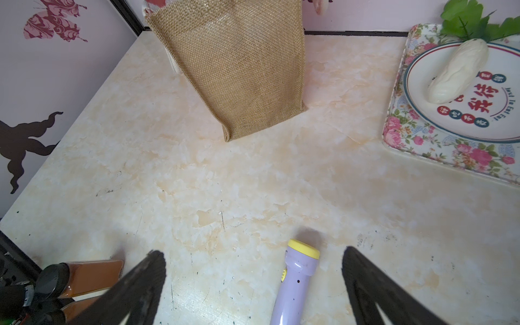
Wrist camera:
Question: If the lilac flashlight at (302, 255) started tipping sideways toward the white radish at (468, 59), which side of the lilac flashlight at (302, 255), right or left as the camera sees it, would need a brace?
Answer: right

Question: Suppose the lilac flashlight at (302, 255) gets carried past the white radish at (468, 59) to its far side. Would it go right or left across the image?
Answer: right

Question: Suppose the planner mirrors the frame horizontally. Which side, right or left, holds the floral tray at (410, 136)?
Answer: left

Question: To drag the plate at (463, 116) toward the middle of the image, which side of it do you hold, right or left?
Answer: left

